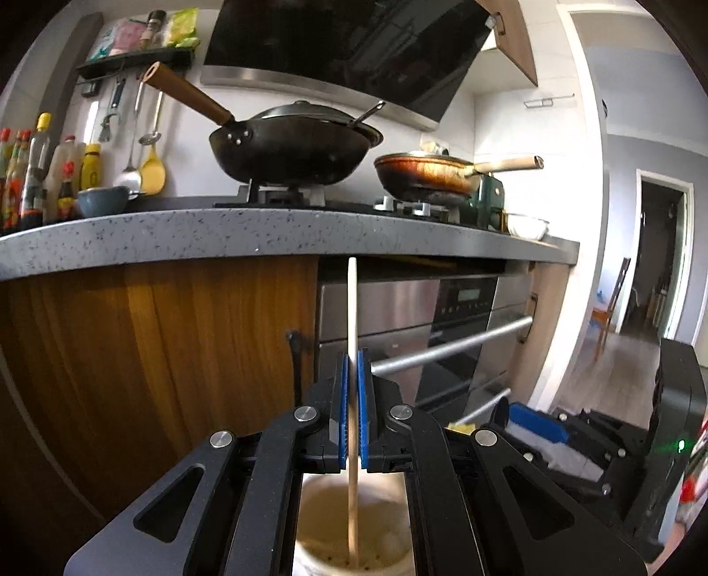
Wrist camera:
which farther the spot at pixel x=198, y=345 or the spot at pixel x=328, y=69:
the spot at pixel x=328, y=69
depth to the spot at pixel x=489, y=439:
6.4 cm
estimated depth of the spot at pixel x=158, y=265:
21.4 cm
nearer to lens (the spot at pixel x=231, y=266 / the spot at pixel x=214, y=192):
the spot at pixel x=231, y=266
